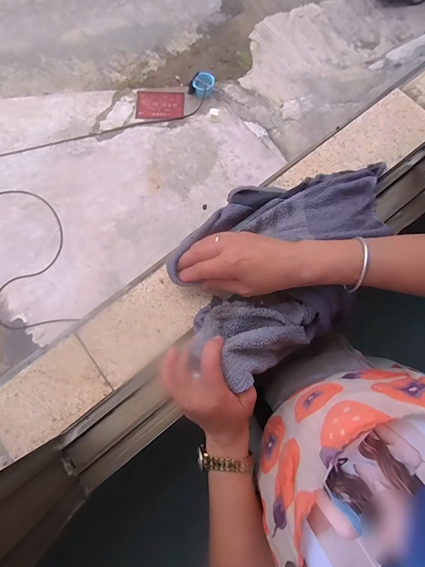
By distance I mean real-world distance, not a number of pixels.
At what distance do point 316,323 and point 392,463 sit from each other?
19.1 centimetres

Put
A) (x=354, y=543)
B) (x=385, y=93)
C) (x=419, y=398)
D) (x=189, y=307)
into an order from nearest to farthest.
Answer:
1. (x=354, y=543)
2. (x=419, y=398)
3. (x=189, y=307)
4. (x=385, y=93)

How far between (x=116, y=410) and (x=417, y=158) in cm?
54.7

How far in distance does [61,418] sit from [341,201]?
467mm

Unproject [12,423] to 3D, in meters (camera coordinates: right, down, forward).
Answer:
(-0.251, 0.176, 0.378)

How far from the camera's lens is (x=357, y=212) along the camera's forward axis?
0.41 metres

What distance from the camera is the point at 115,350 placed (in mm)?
394

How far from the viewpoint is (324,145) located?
17.70 inches

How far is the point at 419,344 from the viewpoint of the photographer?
1.47 m

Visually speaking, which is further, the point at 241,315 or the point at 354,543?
the point at 241,315

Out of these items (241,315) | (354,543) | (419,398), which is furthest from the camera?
(241,315)

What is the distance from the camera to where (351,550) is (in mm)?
195

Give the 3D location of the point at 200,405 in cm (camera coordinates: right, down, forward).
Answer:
(-1.2, 12.5, 31.0)

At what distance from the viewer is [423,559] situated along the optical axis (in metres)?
0.17

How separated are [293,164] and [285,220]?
0.10 m

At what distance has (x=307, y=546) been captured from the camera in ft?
0.69

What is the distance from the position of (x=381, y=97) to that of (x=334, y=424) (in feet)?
1.61

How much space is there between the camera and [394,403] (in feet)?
0.79

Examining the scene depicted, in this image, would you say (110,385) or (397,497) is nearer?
(397,497)

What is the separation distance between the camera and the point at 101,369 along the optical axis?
0.39 m

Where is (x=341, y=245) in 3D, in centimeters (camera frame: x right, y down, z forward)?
(14.0, -4.1, 32.5)

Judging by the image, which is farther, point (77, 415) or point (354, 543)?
point (77, 415)

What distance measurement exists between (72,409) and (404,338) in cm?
161.9
